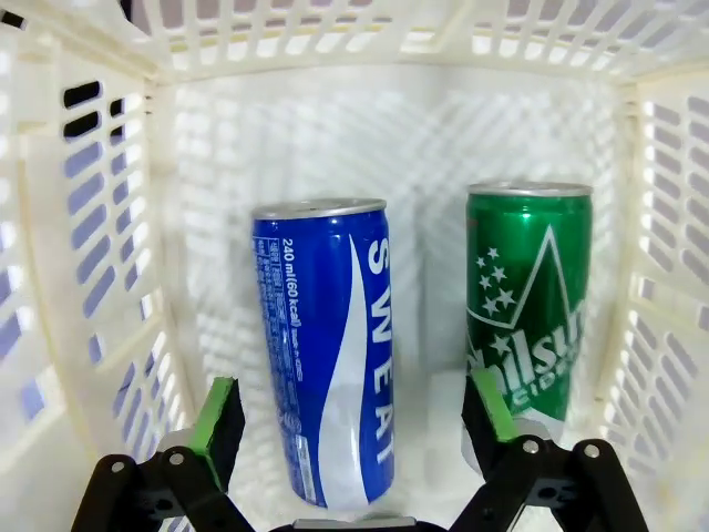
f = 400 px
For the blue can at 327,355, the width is 2 in.
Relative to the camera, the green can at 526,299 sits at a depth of 5 in.
